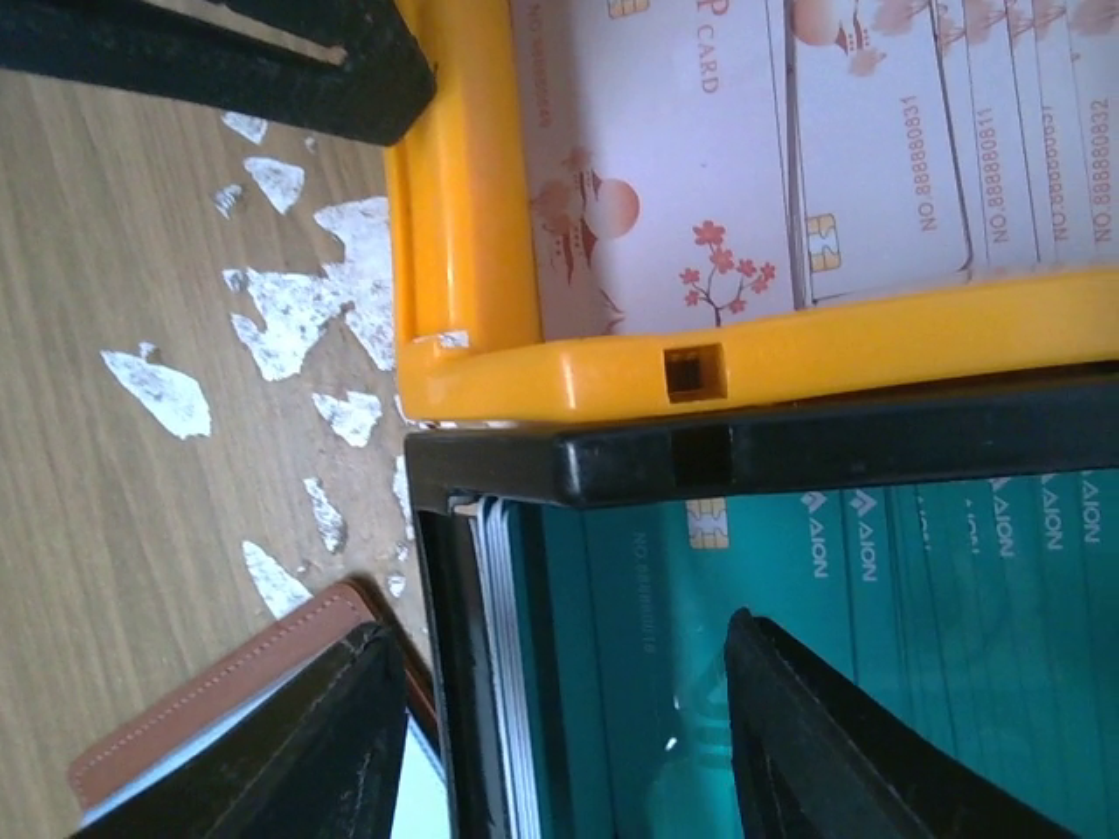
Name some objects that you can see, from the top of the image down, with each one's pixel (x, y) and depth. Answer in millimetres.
1. pink card: [653, 154], 144 mm
2. pink card: [1065, 159], 130 mm
3. white paper scrap: [282, 184], 172 mm
4. white paper scrap: [226, 198], 175 mm
5. pink card: [883, 207], 136 mm
6. pink card: [1009, 235], 132 mm
7. white paper scrap: [364, 271], 170 mm
8. white paper scrap: [236, 280], 175 mm
9. white paper scrap: [296, 310], 173 mm
10. yellow plastic box: [471, 346], 119 mm
11. white paper scrap: [173, 397], 180 mm
12. white paper scrap: [354, 418], 171 mm
13. white paper scrap: [401, 485], 170 mm
14. white paper scrap: [331, 526], 174 mm
15. white paper scrap: [275, 584], 177 mm
16. brown leather case: [135, 747], 181 mm

